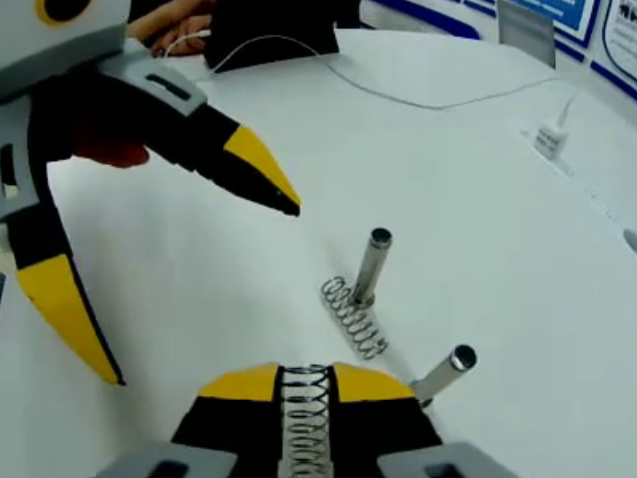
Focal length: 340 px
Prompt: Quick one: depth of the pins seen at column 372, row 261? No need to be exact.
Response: about 0.17 meters

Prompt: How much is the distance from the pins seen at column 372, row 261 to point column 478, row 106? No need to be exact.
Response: about 0.39 meters

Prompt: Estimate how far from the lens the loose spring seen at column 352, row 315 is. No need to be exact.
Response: about 0.20 meters

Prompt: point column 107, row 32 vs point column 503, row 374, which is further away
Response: point column 503, row 374

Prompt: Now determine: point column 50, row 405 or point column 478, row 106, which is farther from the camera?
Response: point column 478, row 106

